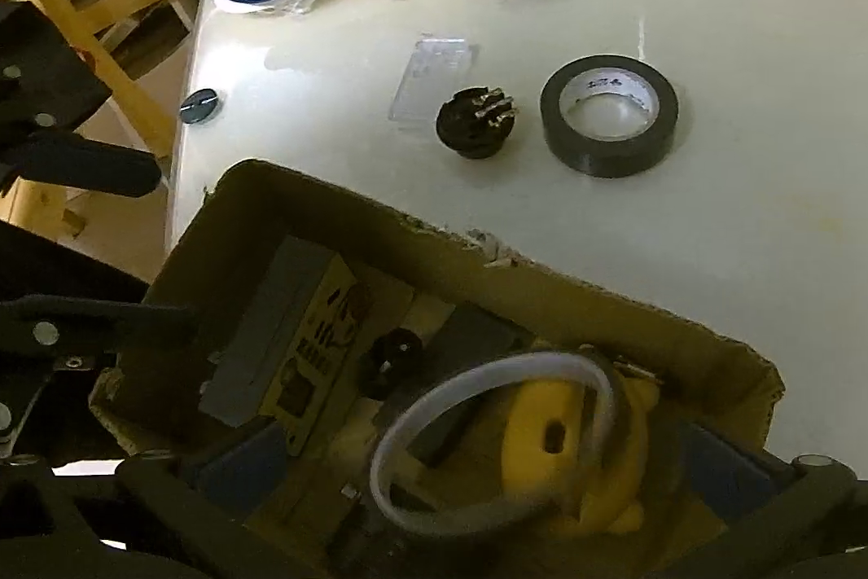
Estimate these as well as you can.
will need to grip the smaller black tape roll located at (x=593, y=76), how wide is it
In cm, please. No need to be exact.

7 cm.

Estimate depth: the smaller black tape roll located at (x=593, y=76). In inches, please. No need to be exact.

13 in.

